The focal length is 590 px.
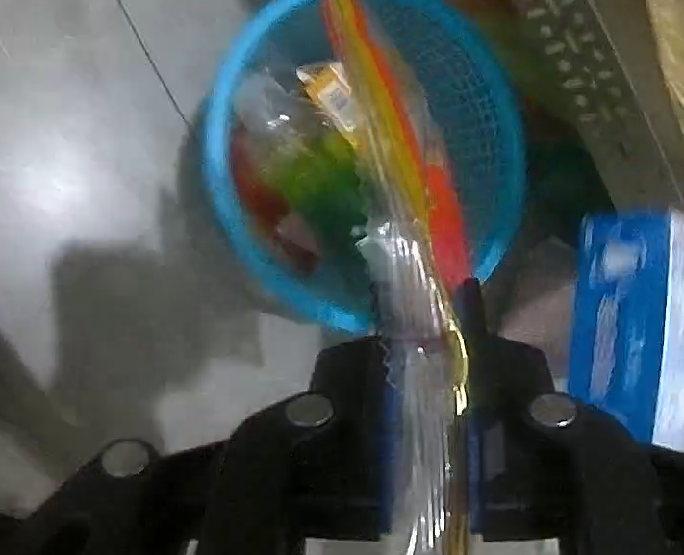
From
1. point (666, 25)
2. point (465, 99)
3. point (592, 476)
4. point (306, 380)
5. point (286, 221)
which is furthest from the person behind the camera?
point (306, 380)

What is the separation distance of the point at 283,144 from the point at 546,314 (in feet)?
1.262

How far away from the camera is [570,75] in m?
0.329

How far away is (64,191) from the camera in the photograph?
51.3 centimetres

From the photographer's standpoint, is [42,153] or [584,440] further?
[42,153]

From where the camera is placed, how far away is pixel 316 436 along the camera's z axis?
0.273ft

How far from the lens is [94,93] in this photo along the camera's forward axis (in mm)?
513

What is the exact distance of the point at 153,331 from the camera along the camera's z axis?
565 mm

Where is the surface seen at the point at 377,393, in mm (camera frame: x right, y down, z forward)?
(5, 19, 94)

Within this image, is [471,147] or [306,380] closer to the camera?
[471,147]

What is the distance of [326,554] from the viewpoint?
0.665m

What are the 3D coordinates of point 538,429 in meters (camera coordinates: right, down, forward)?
(0.028, 0.023, 0.082)

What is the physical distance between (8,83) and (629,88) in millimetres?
524

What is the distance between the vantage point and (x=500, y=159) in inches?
18.27

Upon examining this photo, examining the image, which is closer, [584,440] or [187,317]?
[584,440]

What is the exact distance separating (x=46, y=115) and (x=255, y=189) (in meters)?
0.250

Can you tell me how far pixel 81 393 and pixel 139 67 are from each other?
0.323m

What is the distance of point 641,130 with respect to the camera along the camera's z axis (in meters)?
0.313

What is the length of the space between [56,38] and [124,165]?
14.2cm

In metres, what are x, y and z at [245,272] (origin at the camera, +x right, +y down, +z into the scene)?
(-0.098, -0.003, 0.598)

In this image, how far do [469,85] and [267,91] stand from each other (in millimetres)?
166

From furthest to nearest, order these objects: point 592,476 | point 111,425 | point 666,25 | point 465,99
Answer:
point 111,425 > point 465,99 > point 666,25 > point 592,476

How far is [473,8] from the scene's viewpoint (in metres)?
0.522
